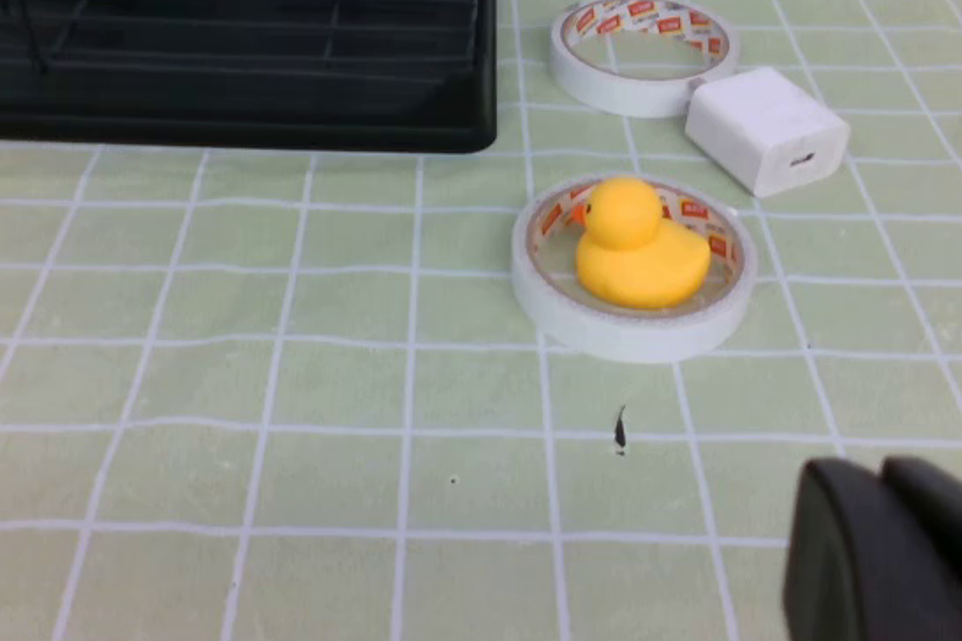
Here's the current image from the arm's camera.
Is the white charger block at column 770, row 134 more than 3 cm in width? (yes/no)
Answer: Yes
Before I do anything, I need to know how wide the yellow rubber duck at column 640, row 261 is.
Answer: 5.1 cm
how far apart the white charger block at column 770, row 134 and the yellow rubber duck at column 640, row 261
Answer: 9.7 cm
